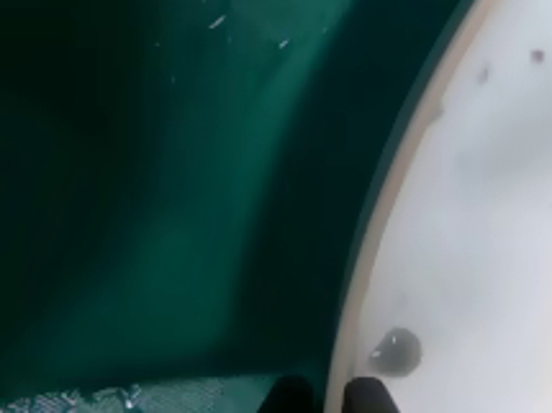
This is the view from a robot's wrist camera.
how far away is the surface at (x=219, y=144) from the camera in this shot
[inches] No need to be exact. 4 inches
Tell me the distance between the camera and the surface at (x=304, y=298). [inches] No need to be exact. 4 inches
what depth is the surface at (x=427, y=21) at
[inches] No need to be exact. 4 inches
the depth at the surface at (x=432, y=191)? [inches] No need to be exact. 4 inches
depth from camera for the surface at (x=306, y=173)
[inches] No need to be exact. 4 inches
